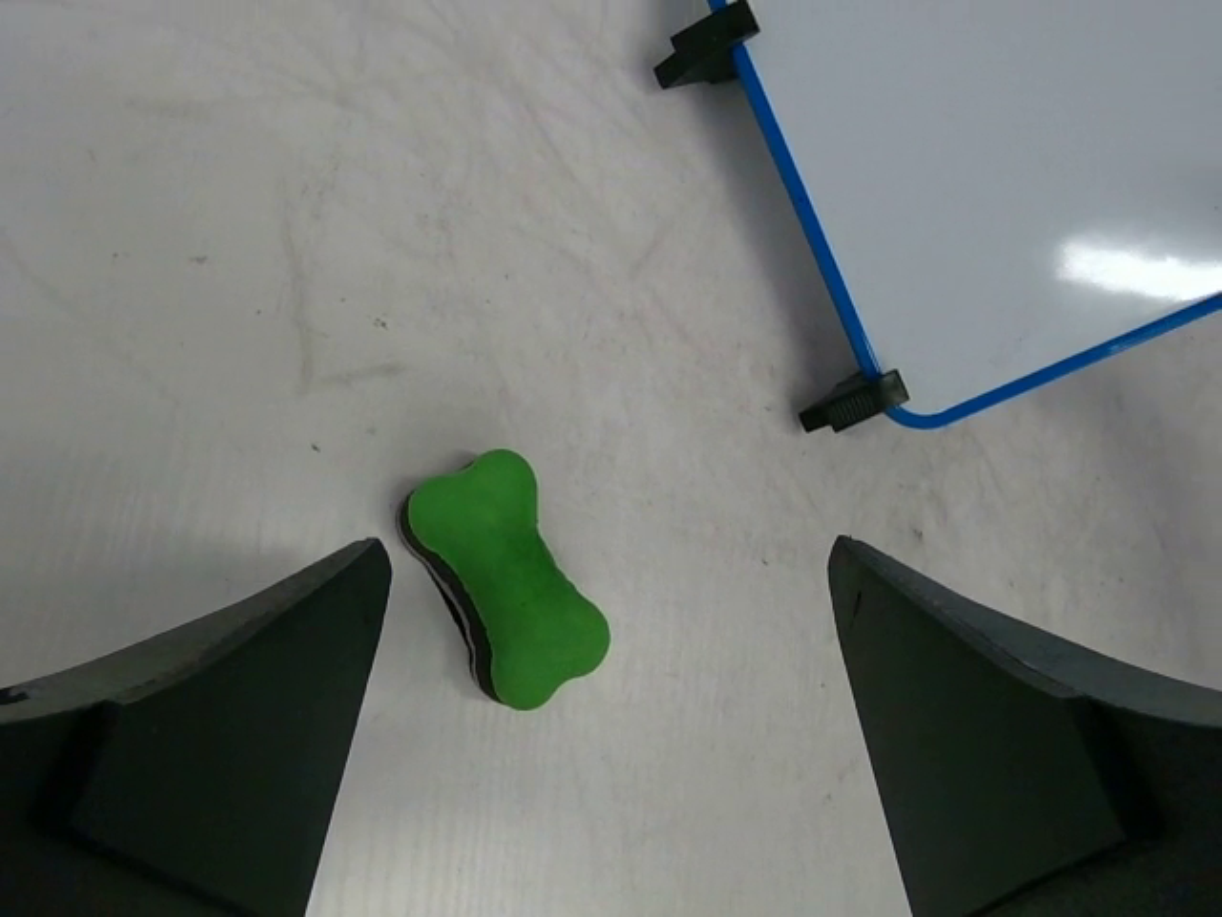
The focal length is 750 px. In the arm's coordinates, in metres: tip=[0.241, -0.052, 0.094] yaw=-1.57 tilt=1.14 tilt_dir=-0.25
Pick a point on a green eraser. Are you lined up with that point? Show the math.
Green eraser: pixel (537, 635)
Spot straight below the gripper: (492, 573)
Error right in the image: about 0.014 m
Error up in the image: about -0.018 m
Image right, in the arm's axes = (cos(yaw), sin(yaw)) = (cos(-1.57), sin(-1.57)) = (0.001, -1.000)
Image up, in the arm's axes = (-sin(yaw), cos(yaw)) = (1.000, 0.001)
Move = error right * image right + error up * image up = 0.014 * (0.001, -1.000) + (-0.018) * (1.000, 0.001) = (-0.018, -0.014) m
New position = tip + move = (0.241, -0.052) + (-0.018, -0.014) = (0.223, -0.066) m
Distance to move = sqrt((-0.018)^2 + (-0.014)^2) = 0.023 m
Lined up (within 0.02 m)? 0.023 >= 0.02, so no
